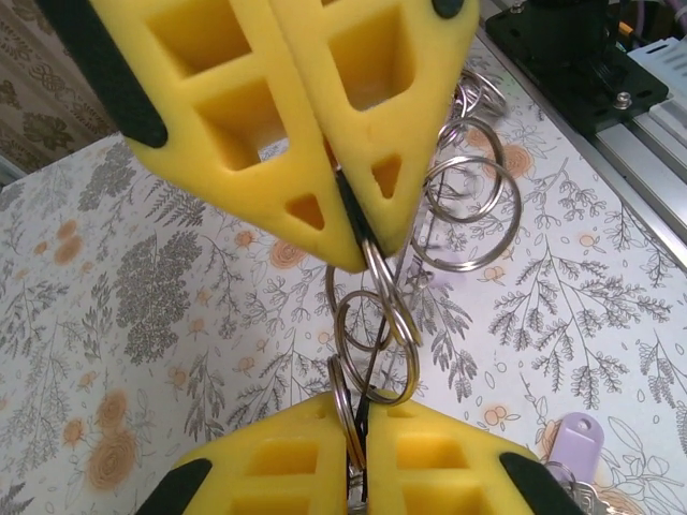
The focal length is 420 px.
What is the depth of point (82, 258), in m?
0.482
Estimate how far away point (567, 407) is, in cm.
24.3
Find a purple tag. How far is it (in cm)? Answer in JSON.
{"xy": [575, 451], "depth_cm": 22.9}
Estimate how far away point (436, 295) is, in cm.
30.9
